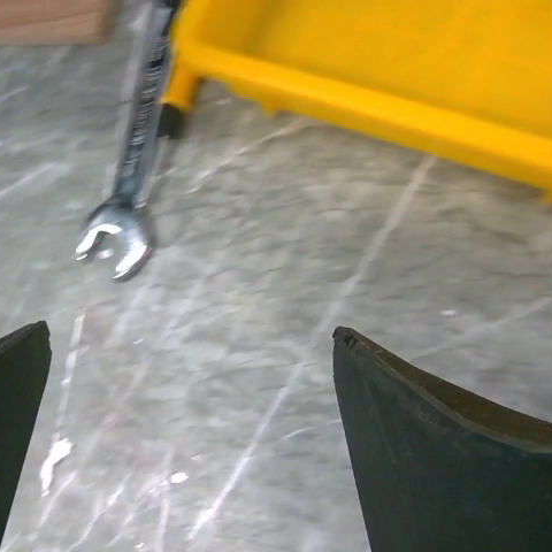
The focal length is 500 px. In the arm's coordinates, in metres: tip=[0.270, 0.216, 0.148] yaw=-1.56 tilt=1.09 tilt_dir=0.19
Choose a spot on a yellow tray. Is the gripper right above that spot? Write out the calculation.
Yellow tray: pixel (528, 86)
Spot straight below the gripper: (279, 351)
Gap right in the image ≈ 0.135 m
Gap up in the image ≈ 0.134 m
Image right, in the arm's axes = (cos(yaw), sin(yaw)) = (cos(-1.56), sin(-1.56)) = (0.011, -1.000)
Image up, in the arm's axes = (-sin(yaw), cos(yaw)) = (1.000, 0.011)
Move = gap right × image right + gap up × image up = 0.135 × (0.011, -1.000) + 0.134 × (1.000, 0.011) = (0.135, -0.134) m
Target = tip + move = (0.270, 0.216) + (0.135, -0.134) = (0.405, 0.082) m
Length of the move = √(0.135² + (-0.134)²) = 0.190 m
Lined up (within 0.02 m)? 0.190 ≥ 0.02, so no
